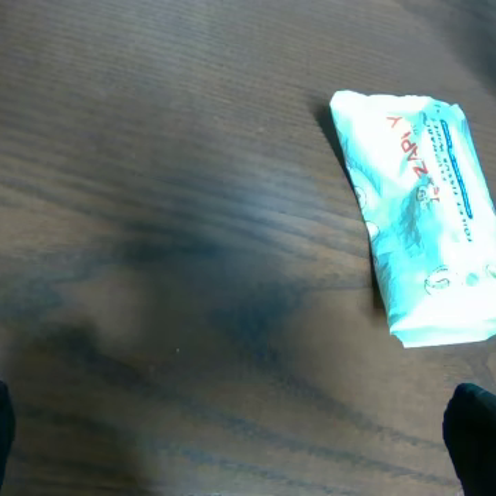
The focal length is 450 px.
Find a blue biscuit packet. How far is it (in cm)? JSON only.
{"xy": [458, 298], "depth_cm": 18.1}
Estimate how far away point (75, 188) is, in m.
0.19
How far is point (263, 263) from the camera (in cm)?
20.0
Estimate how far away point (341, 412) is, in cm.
18.7
